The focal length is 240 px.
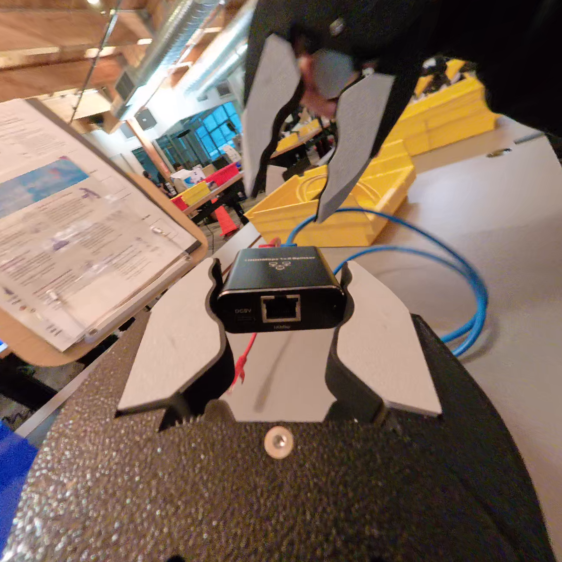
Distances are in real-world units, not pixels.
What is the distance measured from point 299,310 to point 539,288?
0.863 ft

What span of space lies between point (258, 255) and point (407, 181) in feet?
1.42

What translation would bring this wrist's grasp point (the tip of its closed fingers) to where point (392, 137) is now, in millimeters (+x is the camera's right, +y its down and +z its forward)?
(310, -390, 513)

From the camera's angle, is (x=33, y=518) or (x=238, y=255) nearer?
(x=33, y=518)

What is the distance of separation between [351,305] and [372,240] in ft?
1.09

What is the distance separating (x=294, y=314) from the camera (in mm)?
99

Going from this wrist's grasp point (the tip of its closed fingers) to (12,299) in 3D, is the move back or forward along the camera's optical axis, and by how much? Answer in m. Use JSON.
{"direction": "forward", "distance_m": 0.200}

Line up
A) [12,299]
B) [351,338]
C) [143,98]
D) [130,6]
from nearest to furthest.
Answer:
1. [351,338]
2. [12,299]
3. [130,6]
4. [143,98]

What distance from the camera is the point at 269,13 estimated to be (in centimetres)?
13.3

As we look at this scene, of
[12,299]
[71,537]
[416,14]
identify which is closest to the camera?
[71,537]

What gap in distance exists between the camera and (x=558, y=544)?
118 mm

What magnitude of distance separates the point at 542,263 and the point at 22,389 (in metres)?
1.04

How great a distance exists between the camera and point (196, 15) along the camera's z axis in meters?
3.21

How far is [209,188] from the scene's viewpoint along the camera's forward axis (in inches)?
86.71

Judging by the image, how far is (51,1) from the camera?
119.74 inches

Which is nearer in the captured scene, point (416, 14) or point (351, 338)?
point (351, 338)

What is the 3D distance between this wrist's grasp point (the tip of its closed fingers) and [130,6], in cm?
611.8

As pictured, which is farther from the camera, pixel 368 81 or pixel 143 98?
pixel 143 98

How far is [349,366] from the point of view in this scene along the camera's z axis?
0.07m

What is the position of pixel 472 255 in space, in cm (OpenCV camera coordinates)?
(23.2, -3.1, 28.6)

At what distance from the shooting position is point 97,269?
400mm

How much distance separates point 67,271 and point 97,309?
8.1 cm

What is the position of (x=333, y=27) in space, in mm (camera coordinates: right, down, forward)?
(28, -137, 127)

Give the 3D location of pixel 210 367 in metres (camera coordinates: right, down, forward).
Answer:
(-0.021, 0.025, 0.068)

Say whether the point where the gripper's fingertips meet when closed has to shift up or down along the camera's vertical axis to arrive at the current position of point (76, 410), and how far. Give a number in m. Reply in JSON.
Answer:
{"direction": "down", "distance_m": 0.043}

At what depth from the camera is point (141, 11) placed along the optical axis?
12.933ft

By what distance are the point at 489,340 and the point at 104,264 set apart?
1.747 ft
